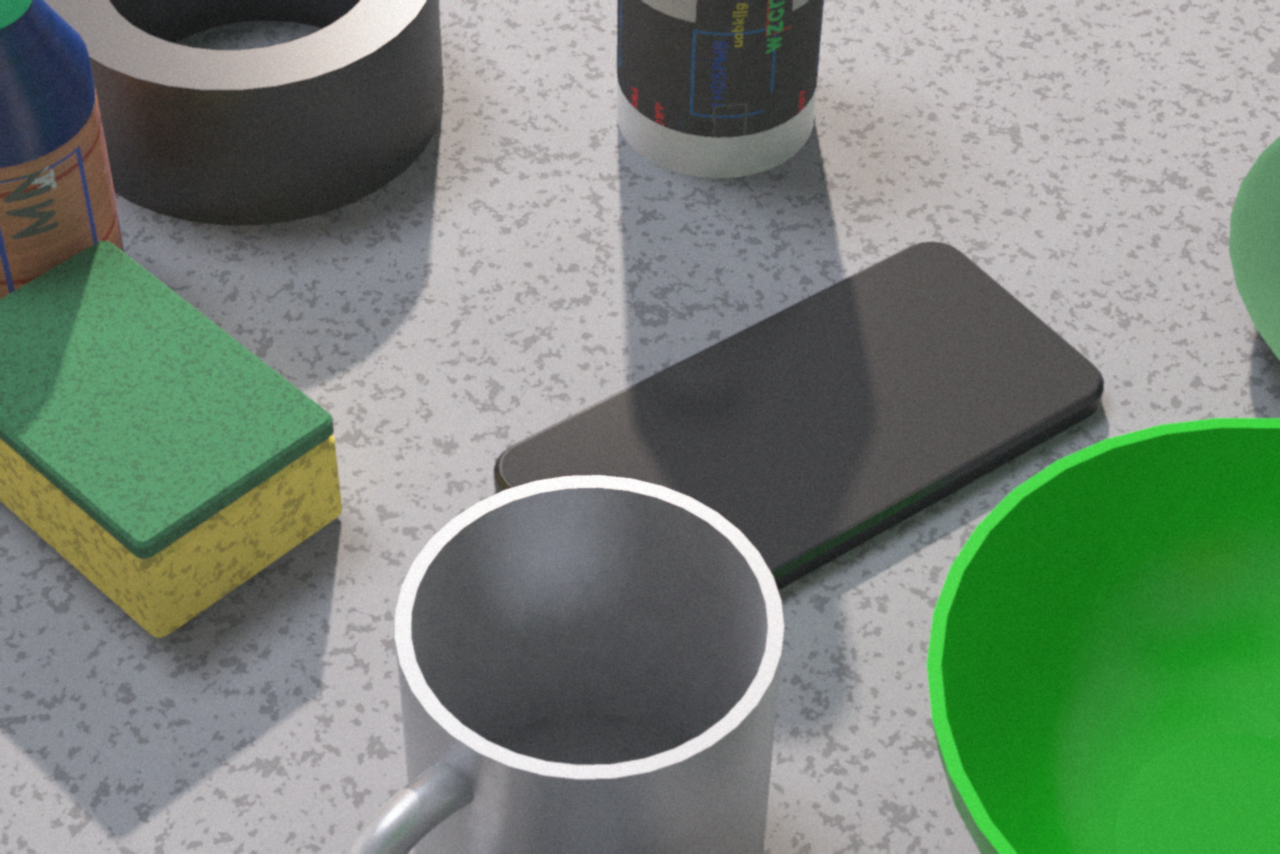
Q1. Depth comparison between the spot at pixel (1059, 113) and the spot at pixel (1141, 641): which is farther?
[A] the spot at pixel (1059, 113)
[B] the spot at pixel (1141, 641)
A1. [A] the spot at pixel (1059, 113)

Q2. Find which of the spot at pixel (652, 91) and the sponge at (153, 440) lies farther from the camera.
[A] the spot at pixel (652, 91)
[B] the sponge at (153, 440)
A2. [A] the spot at pixel (652, 91)

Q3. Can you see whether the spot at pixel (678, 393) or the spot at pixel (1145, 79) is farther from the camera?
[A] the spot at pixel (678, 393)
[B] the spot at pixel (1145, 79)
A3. [B] the spot at pixel (1145, 79)

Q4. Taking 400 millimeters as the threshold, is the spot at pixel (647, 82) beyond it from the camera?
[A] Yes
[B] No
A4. [A] Yes

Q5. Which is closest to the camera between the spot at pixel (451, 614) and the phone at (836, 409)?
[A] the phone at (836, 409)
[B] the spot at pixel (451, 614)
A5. [B] the spot at pixel (451, 614)

